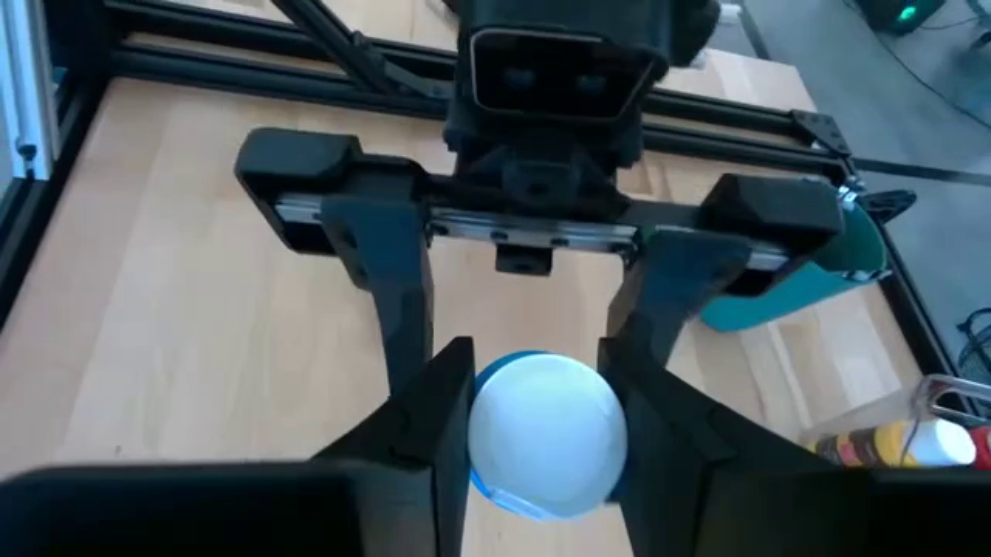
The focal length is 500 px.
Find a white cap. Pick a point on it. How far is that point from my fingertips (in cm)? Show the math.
Where the fingertips would meet: at (541, 360), depth ≈ 10.9 cm
White cap: at (545, 420), depth ≈ 8.3 cm
Ahead = object depth − fingertip depth = 8.3 − 10.9 = -2.6 cm
Right of the fingertips ≈ -0.2 cm
Down from the fingertips ≈ 0.5 cm
Distance = √(ahead² + right² + down²) = √((-2.6)² + (-0.2)² + 0.5²) = 2.7 cm
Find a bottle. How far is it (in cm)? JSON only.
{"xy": [869, 447], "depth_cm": 33.8}
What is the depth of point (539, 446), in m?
0.081
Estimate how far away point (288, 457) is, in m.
0.302
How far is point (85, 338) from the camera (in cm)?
30.4
